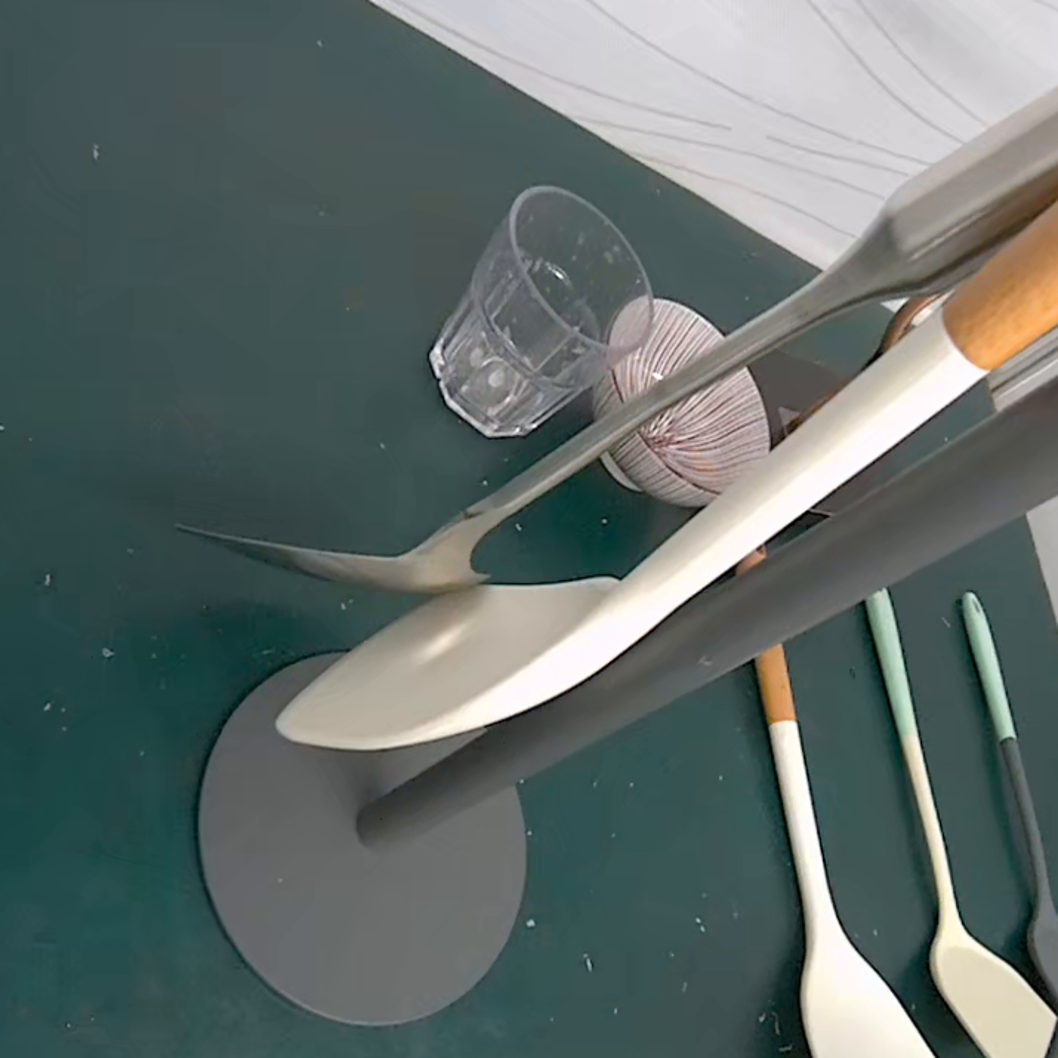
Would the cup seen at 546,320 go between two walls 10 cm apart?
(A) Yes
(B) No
A
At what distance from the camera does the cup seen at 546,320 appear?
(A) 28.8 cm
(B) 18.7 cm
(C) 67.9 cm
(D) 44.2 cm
D
